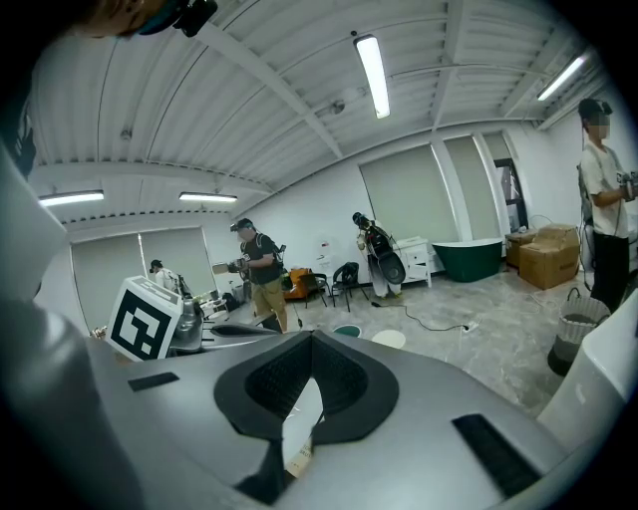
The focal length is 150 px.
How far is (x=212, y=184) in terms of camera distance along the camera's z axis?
220.3 cm

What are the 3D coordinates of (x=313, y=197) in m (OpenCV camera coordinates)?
(-0.082, -1.299, 3.246)

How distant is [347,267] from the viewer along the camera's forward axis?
2520 mm

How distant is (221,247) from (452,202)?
18.572ft

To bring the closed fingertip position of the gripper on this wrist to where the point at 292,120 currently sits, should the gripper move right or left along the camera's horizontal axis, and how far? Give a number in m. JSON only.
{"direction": "left", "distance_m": 0.325}

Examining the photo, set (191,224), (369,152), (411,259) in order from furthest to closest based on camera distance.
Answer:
(191,224)
(369,152)
(411,259)

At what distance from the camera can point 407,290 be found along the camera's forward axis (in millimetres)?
2315

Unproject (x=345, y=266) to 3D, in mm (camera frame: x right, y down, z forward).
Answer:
(484, 189, 2540)

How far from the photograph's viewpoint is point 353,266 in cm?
245.3

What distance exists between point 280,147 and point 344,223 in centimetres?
187.3

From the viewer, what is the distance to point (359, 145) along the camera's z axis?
8.008 feet

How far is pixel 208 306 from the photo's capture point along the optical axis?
3.239 m

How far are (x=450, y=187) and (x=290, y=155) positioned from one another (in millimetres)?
3039

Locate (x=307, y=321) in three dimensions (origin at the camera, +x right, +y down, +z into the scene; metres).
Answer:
(-0.153, 1.047, 2.271)

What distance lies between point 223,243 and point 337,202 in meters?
3.427

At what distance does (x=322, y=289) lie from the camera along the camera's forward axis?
3365 millimetres

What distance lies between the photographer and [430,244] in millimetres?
2506

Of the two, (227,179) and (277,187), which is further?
(277,187)

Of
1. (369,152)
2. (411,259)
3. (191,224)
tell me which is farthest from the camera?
(191,224)

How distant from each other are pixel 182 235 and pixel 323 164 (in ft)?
12.547

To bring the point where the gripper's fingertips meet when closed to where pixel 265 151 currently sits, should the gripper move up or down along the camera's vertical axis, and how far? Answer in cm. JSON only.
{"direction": "up", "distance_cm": 177.6}

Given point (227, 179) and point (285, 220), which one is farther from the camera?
point (285, 220)

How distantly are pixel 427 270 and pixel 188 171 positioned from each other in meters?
4.133

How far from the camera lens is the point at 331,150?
8.594 ft

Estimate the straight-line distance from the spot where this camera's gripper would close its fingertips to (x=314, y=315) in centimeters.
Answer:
251.1

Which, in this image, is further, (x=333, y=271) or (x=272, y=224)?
(x=272, y=224)

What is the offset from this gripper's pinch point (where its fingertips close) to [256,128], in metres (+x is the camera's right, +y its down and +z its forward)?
(-0.807, -1.761, 1.484)
